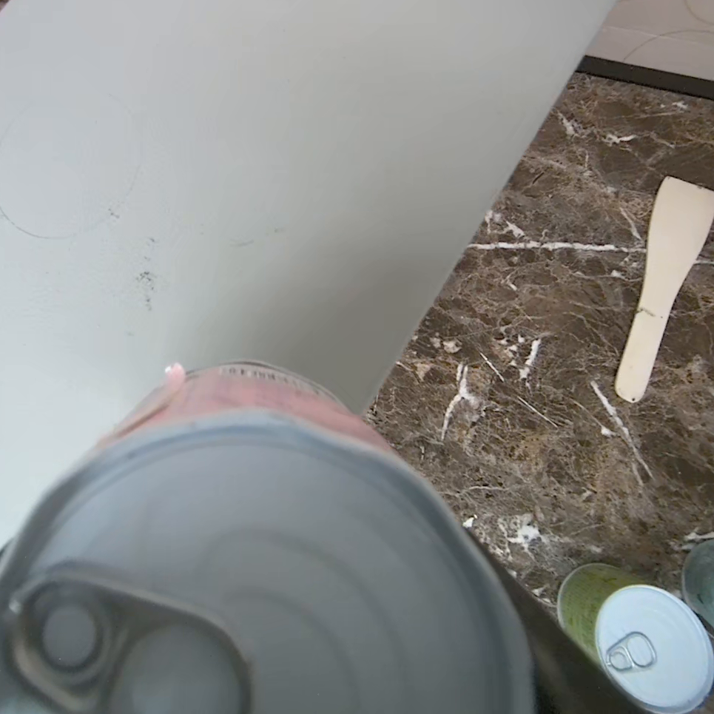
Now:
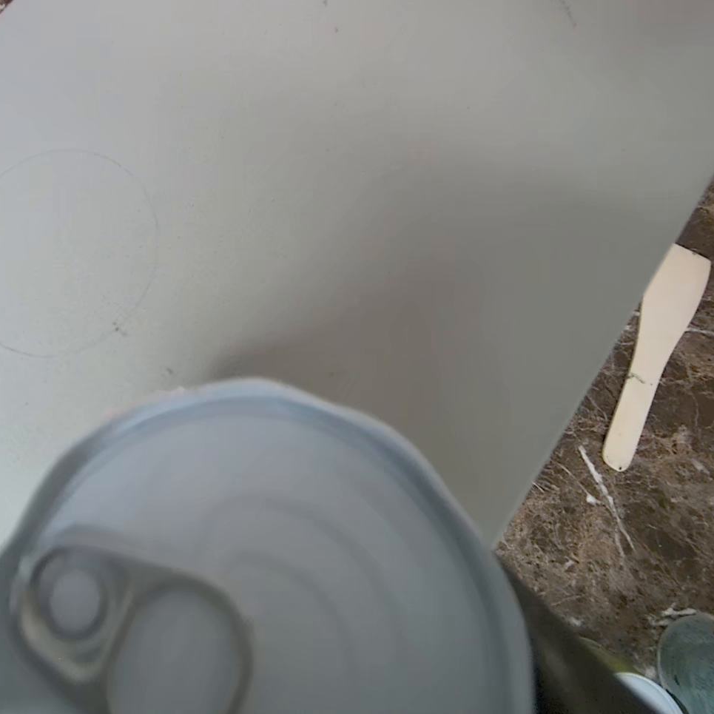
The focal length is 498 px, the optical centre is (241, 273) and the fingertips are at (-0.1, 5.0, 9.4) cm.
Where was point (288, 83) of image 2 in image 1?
[239, 20]
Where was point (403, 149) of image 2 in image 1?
[331, 59]
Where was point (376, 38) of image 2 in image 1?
out of view
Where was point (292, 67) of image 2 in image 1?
[242, 7]
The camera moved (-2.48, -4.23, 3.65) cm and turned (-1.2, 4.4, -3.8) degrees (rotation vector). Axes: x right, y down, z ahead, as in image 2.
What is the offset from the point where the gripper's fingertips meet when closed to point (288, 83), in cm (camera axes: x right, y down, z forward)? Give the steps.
Same point in image 1: (239, 20)
Lens distortion: small, but non-square pixels can throw off triangulation
Depth by eye ≈ 15.7 cm
Right of the camera ≈ 1.5 cm
Down from the camera ≈ -5.6 cm
Offset = (right, down, depth) − fingertips = (1.5, -5.6, 15.7) − (-0.1, 5.0, 9.4) = (1.6, -10.6, 6.3) cm
Between the fingers? no
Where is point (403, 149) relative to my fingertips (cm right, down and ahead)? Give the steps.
Same point in image 1: (331, 59)
Lens distortion: small, but non-square pixels can throw off triangulation
Depth by eye ≈ 14.9 cm
Right of the camera ≈ 4.8 cm
Down from the camera ≈ -3.5 cm
Offset = (right, down, depth) − fingertips = (4.8, -3.5, 14.9) − (-0.1, 5.0, 9.4) = (4.9, -8.5, 5.5) cm
Between the fingers? no
